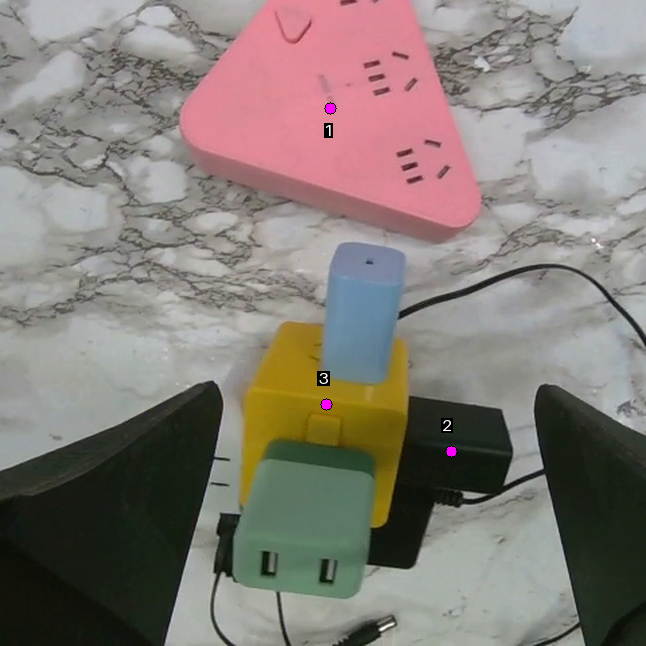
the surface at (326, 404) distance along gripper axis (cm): 2.0
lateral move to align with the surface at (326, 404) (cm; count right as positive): -2.0
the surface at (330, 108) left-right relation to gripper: left
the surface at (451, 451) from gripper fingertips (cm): 7.9
